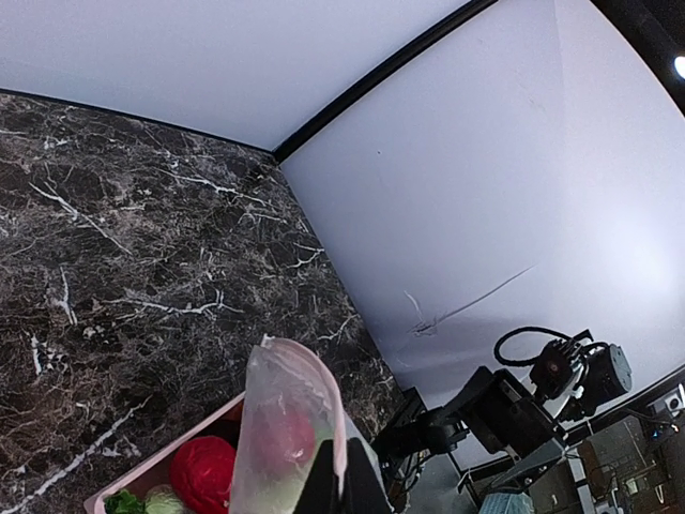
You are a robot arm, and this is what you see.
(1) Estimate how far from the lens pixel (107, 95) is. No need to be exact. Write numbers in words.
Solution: fifty-one centimetres
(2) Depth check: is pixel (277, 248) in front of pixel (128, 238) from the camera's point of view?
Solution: no
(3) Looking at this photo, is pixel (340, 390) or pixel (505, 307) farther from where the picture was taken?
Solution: pixel (505, 307)
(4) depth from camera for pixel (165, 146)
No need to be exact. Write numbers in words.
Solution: sixty centimetres
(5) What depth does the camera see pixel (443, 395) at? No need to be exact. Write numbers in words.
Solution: eighty-three centimetres
